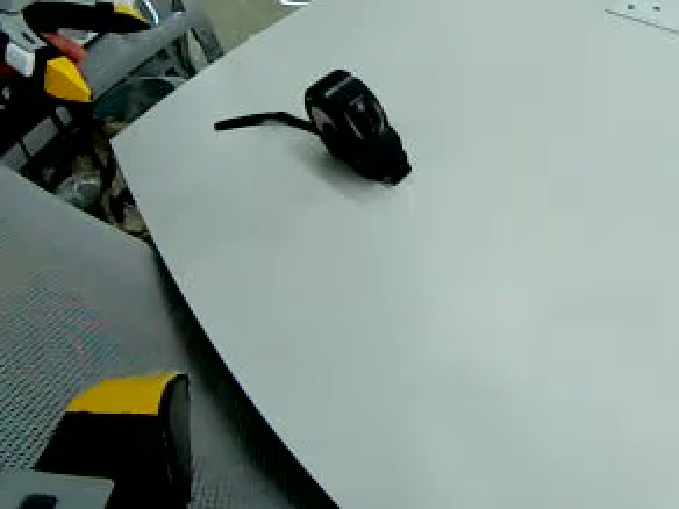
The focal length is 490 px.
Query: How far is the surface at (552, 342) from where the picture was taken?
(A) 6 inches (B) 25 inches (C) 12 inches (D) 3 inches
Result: C
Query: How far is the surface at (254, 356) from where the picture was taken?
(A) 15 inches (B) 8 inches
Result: A
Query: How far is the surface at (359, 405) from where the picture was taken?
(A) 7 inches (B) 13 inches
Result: B
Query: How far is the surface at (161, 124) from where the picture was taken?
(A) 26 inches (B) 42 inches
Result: A
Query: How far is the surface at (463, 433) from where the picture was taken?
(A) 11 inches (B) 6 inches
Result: A
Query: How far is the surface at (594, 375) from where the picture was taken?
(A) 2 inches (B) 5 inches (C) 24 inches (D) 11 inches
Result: D
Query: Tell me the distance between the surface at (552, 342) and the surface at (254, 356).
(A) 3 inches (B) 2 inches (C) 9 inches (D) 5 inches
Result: C
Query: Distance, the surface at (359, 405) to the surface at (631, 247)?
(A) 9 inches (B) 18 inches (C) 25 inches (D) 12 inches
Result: A
